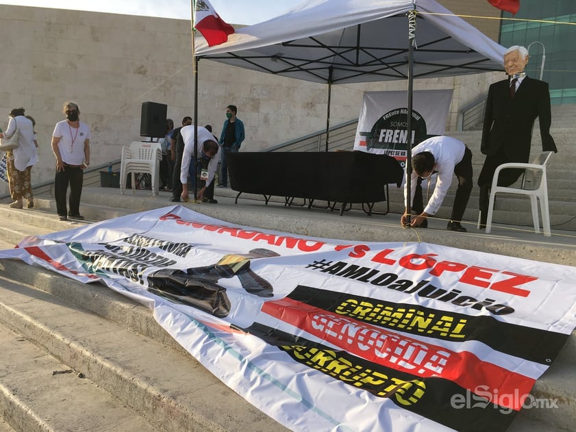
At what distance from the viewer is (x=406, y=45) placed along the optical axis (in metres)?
6.87

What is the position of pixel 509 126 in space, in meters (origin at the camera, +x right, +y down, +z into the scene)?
(2.07, -0.84, 4.34)

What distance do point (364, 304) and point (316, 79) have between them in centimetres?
643

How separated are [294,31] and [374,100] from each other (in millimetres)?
3015

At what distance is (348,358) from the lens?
215 cm

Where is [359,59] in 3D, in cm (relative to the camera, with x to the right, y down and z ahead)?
(117, -258, 767)

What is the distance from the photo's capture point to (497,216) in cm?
543

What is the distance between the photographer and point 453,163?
14.0 feet

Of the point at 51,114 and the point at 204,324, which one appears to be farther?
the point at 51,114

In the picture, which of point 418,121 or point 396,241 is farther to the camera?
point 418,121

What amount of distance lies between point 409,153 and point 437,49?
3.08 meters

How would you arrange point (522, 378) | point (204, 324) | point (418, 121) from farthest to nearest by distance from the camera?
1. point (418, 121)
2. point (204, 324)
3. point (522, 378)

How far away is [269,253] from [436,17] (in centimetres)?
260

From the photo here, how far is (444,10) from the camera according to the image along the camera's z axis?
4.43 metres

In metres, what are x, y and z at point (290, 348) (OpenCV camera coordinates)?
(0.01, 0.64, 2.27)

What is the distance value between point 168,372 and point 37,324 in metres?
1.29

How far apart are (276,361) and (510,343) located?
105 centimetres

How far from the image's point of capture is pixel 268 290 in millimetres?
2963

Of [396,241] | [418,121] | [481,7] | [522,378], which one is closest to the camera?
[522,378]

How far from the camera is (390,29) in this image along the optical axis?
664cm

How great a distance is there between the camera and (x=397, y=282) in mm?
2779

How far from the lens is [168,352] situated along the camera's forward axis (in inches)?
104

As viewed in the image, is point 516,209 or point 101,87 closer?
point 516,209
